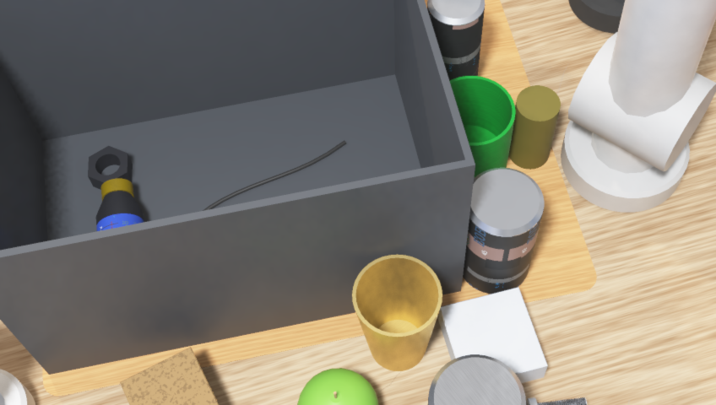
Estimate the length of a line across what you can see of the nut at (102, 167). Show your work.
Actual span ≈ 4.2 cm
Endpoints: (87, 171), (130, 161)
Span in the image = √((130 - 87)² + (171 - 161)²) = 44 px
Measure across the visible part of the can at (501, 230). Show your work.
Actual span ≈ 5.6 cm
Endpoints: (469, 227), (536, 235)
Span in the image = √((536 - 469)² + (235 - 227)²) = 67 px
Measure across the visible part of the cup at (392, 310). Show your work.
Actual span ≈ 7.0 cm
Endpoints: (352, 297), (434, 324)
Span in the image = √((434 - 352)² + (324 - 297)²) = 86 px
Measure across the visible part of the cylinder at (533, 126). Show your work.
Actual span ≈ 3.8 cm
Endpoints: (514, 123), (554, 131)
Span in the image = √((554 - 514)² + (131 - 123)²) = 41 px
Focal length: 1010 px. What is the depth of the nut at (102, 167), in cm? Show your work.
Depth = focal length · actual span / span in the image = 1010 · 4.2 / 44 = 96.4 cm
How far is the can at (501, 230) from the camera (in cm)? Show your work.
Depth = focal length · actual span / span in the image = 1010 · 5.6 / 67 = 84.4 cm
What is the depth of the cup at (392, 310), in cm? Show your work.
Depth = focal length · actual span / span in the image = 1010 · 7.0 / 86 = 82.2 cm
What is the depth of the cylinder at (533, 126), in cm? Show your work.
Depth = focal length · actual span / span in the image = 1010 · 3.8 / 41 = 93.6 cm
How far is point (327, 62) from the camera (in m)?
1.008
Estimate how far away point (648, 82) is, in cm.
81.3
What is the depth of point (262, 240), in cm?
76.8
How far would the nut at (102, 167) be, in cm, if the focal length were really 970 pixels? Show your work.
Depth = focal length · actual span / span in the image = 970 · 4.2 / 44 = 92.6 cm
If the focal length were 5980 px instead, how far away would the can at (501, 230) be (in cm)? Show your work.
Depth = focal length · actual span / span in the image = 5980 · 5.6 / 67 = 499.8 cm
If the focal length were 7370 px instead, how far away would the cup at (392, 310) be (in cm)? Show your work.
Depth = focal length · actual span / span in the image = 7370 · 7.0 / 86 = 599.9 cm
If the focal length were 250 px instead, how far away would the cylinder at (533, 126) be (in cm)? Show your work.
Depth = focal length · actual span / span in the image = 250 · 3.8 / 41 = 23.2 cm
